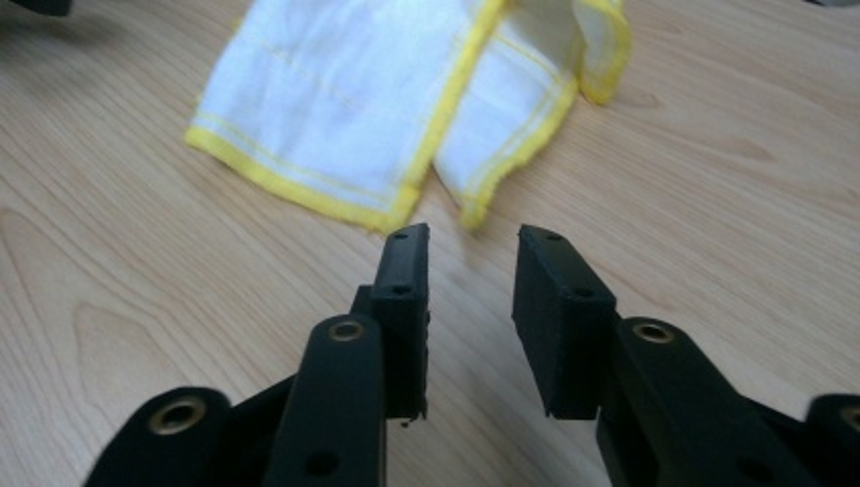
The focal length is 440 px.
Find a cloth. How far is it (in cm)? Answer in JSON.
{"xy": [366, 88], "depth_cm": 17.9}
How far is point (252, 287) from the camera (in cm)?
14.8
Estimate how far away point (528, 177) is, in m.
0.176
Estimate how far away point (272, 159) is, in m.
0.166
